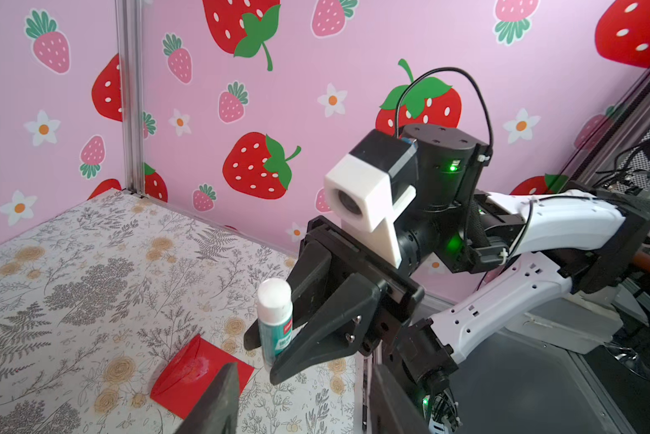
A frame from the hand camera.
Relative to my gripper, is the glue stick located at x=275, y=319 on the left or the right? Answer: Left.
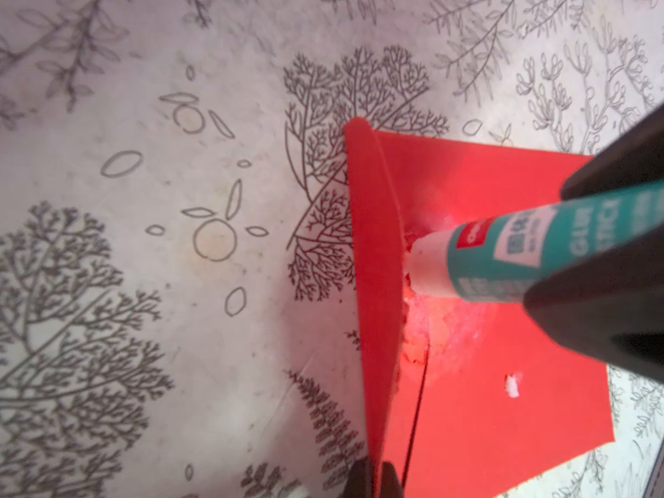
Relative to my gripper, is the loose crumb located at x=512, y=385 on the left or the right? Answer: Right.
